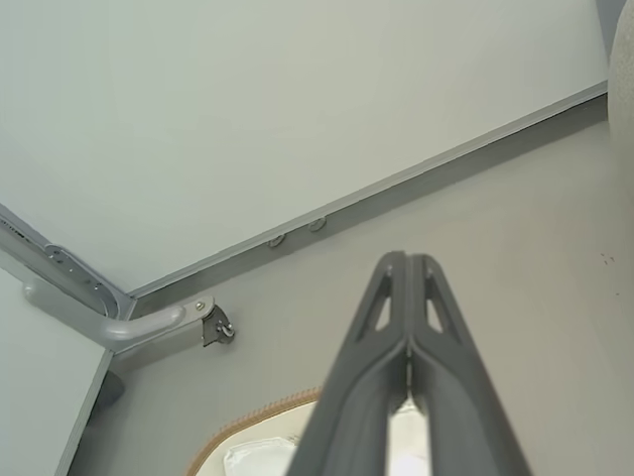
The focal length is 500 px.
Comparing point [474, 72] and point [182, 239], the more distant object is point [182, 239].
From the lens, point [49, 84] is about 73.9 cm away.
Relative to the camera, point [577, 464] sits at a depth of 45.2 cm.
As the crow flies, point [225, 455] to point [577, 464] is 35.5 cm.
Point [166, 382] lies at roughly 90.9 cm from the camera.
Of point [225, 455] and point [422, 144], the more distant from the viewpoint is point [422, 144].
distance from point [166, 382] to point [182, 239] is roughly 25.0 cm
